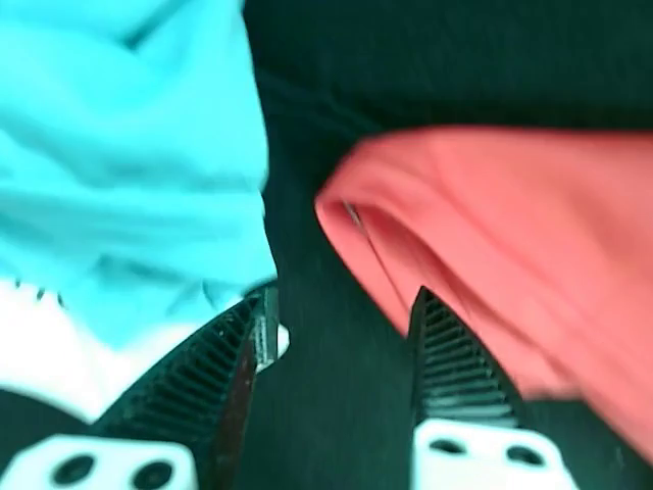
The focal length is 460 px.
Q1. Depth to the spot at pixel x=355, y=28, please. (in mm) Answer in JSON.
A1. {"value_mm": 166}

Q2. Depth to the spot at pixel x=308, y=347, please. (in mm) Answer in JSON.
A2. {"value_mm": 196}

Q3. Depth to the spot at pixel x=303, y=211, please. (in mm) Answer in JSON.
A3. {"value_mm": 189}

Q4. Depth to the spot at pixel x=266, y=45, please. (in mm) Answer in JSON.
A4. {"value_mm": 171}

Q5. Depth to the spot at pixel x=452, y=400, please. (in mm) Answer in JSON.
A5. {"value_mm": 87}

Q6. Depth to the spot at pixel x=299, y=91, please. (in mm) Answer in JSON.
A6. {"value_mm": 180}

